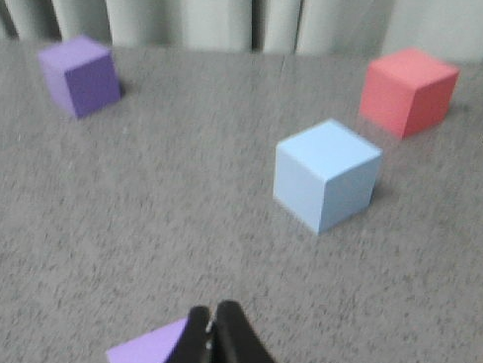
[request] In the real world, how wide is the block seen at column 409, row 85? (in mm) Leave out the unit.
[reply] 91
